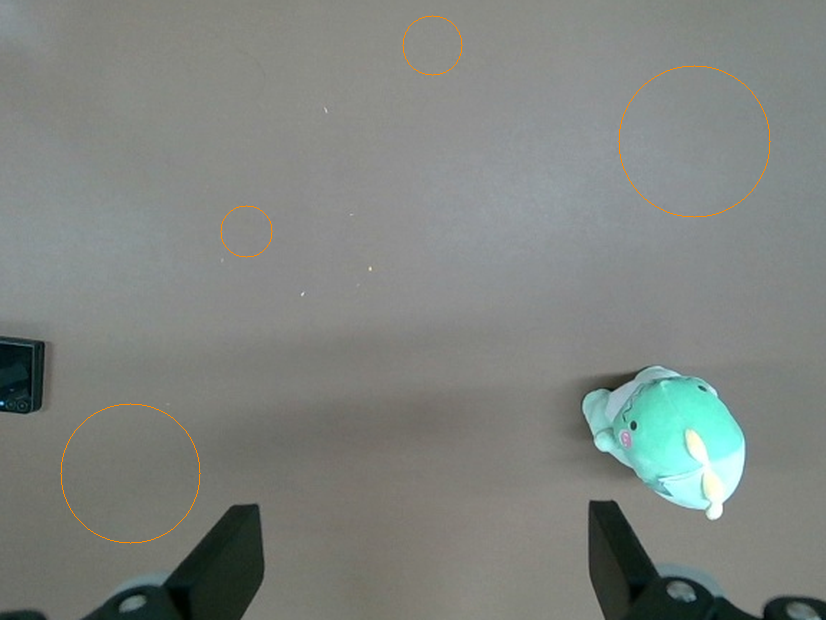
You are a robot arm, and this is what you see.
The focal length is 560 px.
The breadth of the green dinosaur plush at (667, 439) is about 3.9 in.
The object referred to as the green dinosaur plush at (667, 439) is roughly 5.8 in long.
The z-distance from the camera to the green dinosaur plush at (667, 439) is 17.8 in.
